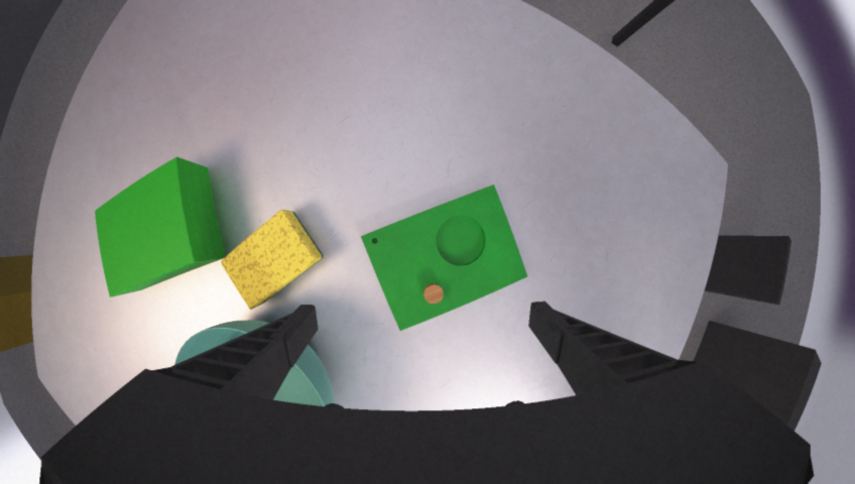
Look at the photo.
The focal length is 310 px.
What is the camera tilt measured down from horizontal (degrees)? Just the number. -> 85
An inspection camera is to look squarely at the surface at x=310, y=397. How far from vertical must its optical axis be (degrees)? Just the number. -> 0
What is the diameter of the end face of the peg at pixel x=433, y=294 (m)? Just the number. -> 0.019
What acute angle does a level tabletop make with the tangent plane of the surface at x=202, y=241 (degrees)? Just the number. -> 90
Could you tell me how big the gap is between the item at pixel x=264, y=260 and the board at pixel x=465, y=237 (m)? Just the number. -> 0.045
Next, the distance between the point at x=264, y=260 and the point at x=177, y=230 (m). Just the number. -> 0.098
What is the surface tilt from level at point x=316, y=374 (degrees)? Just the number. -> 85
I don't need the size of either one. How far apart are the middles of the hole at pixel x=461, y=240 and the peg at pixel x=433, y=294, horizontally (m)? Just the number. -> 0.060
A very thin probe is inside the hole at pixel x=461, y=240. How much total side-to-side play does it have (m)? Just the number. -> 0.051
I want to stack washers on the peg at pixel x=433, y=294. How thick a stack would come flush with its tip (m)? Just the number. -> 0.009
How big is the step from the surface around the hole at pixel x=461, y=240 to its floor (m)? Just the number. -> 0.007
